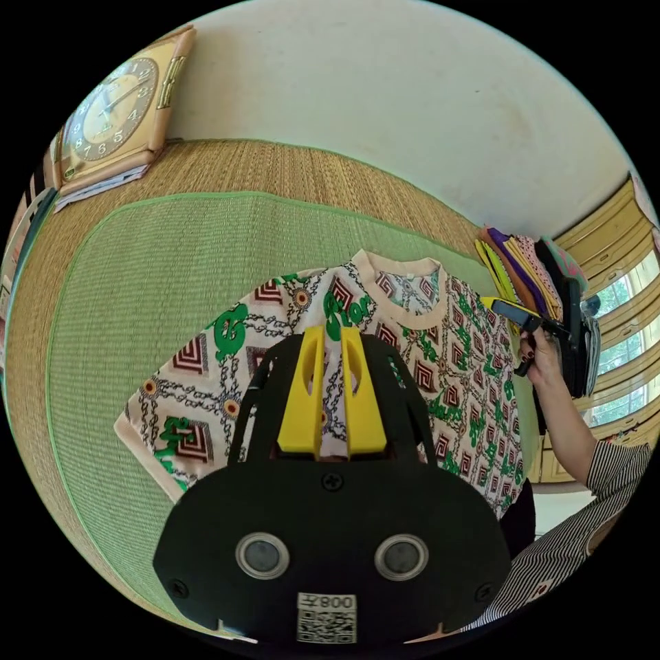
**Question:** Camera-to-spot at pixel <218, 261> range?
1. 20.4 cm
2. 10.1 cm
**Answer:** 1

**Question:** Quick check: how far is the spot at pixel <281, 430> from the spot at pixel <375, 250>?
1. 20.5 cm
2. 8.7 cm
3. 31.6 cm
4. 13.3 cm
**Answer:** 3

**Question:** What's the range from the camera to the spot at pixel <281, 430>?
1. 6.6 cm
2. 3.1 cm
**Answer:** 1

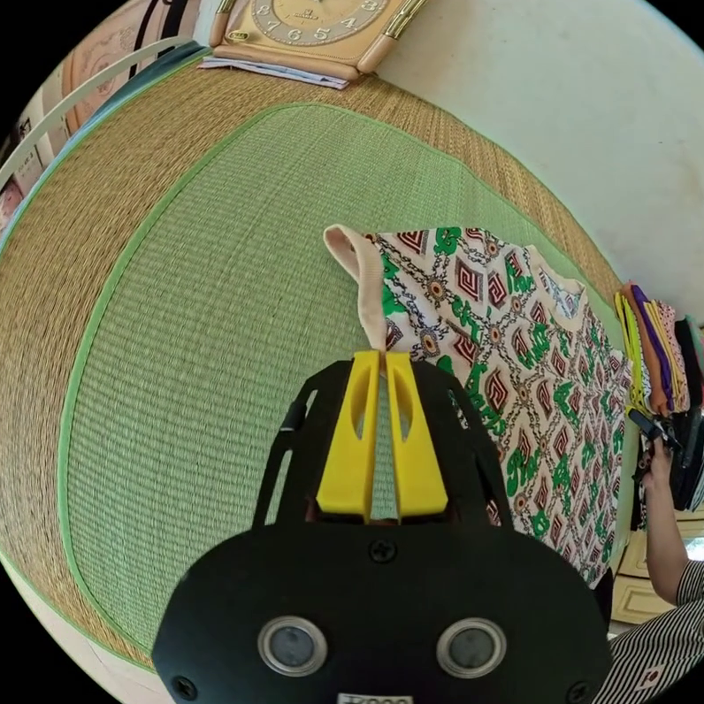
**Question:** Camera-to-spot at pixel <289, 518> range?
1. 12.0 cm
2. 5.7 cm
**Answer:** 2

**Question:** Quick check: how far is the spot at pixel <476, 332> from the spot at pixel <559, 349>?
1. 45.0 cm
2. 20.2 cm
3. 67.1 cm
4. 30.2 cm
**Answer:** 2

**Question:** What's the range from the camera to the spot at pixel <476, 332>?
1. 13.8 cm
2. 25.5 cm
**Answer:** 2

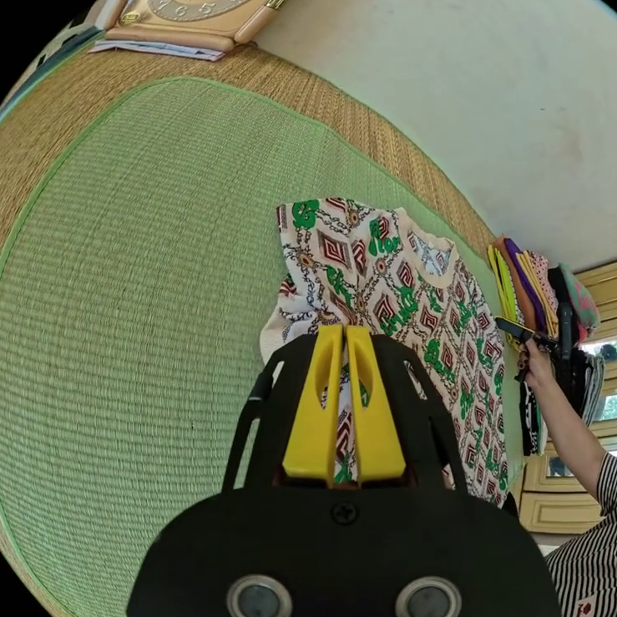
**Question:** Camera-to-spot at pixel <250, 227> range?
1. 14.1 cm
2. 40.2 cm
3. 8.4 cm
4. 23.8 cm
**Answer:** 4

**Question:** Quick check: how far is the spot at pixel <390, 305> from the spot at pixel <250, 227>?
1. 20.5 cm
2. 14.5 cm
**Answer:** 1

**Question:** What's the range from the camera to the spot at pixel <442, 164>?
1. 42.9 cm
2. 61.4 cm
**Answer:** 2

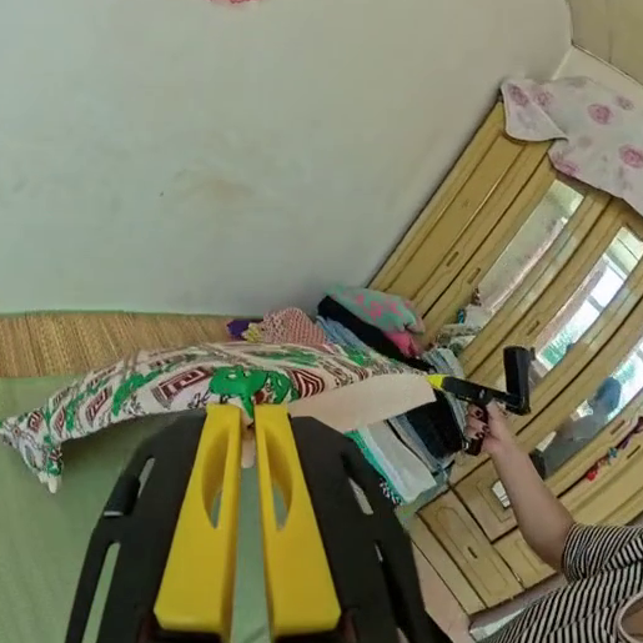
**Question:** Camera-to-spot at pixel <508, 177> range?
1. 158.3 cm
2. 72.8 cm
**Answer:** 1

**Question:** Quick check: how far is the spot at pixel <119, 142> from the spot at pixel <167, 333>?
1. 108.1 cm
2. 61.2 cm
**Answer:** 2

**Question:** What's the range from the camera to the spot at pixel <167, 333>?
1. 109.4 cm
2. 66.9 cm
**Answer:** 1

